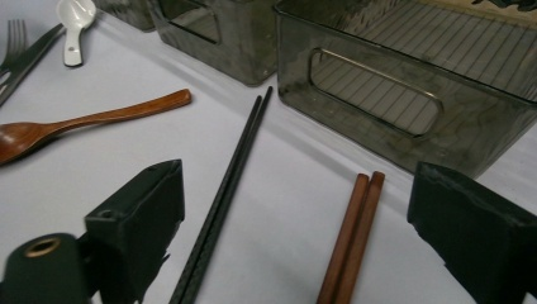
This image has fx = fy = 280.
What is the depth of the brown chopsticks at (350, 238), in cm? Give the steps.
Actual size ≈ 1.5 cm
Edge pixels: (338, 234), (366, 243)
Size in the image = √((366 − 338)² + (243 − 234)²) = 29 px
Depth = focal length × actual size / size in the image = 280 × 1.5 / 29 = 14.5 cm
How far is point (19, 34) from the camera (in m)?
0.313
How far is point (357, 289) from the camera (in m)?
0.139
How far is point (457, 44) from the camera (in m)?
0.271
